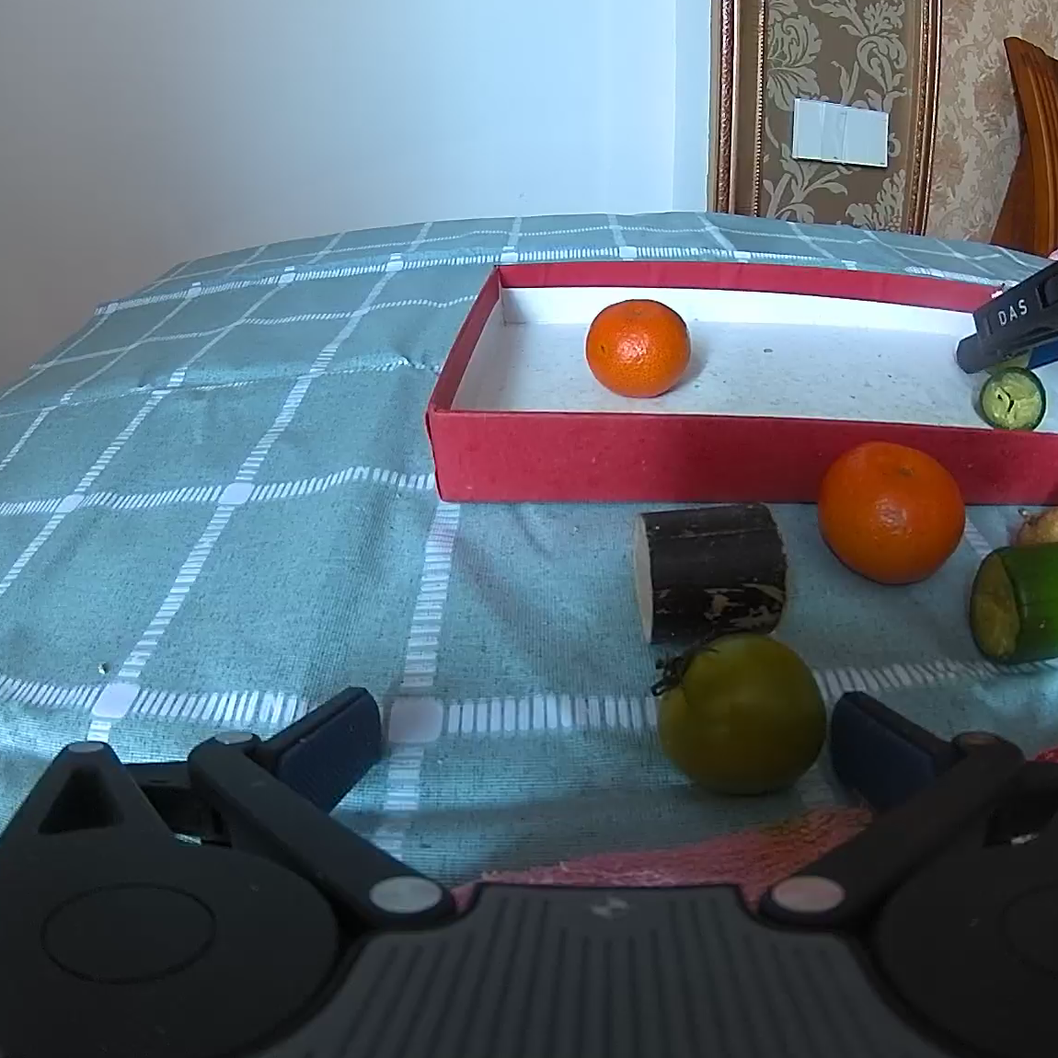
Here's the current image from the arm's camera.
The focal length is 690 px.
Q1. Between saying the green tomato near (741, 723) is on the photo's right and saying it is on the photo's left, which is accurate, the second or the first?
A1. The first.

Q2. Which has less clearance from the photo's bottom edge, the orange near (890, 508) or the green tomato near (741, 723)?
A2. The green tomato.

